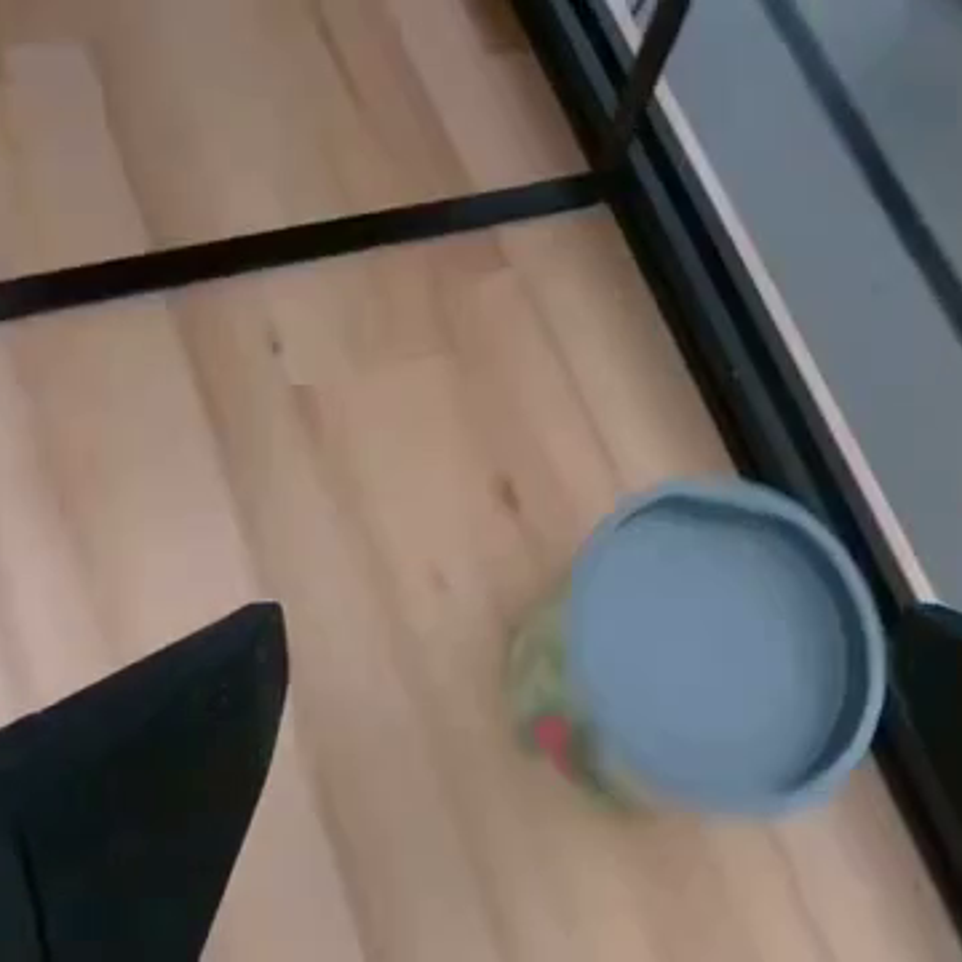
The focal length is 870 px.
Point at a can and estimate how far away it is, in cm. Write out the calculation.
Pixel: (712, 650)
Opposite edges: (574, 558), (854, 768)
Size in pixels = sqrt((854 - 574)**2 + (768 - 558)**2) = 350 px
True size ~ 6.8 cm
Distance from the camera = focal length * true size / size in pixels = 870 * 6.8 / 350 = 16.9 cm
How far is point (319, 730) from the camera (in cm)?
20.2
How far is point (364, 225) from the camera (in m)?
0.256
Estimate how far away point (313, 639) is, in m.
0.210
